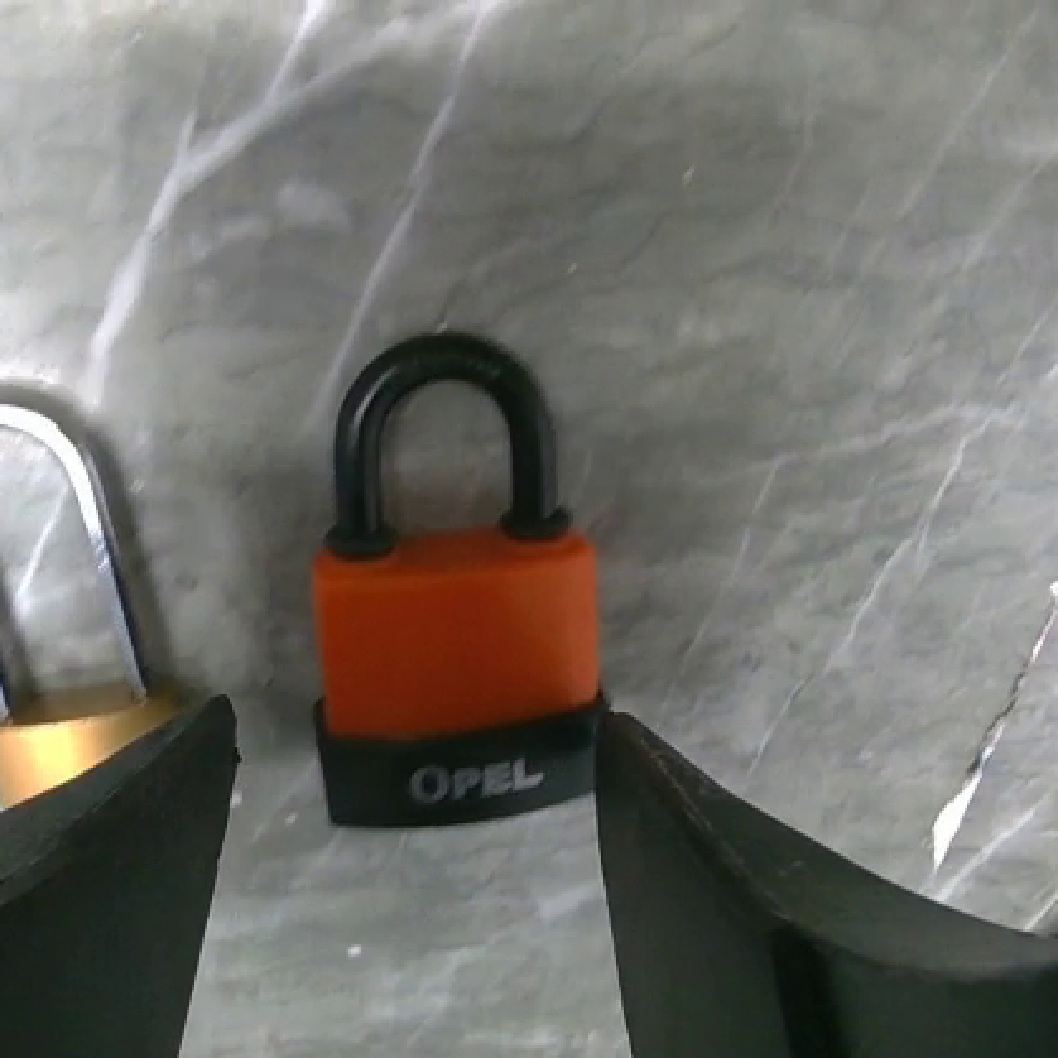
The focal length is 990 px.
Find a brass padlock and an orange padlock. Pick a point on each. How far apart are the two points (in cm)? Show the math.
Brass padlock: pixel (61, 748), depth ≈ 14.9 cm
Orange padlock: pixel (458, 645), depth ≈ 14.4 cm
Gap across the image ≈ 6.2 cm
Depth gap = 14.9 − 14.4 = 0.5 cm
Distance = √(gap across the image² + depth gap²) = √(6.2² + 0.5²) = 6.2 cm
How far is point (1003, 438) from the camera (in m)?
0.17
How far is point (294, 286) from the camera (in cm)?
13.7
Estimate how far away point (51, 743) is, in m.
0.15
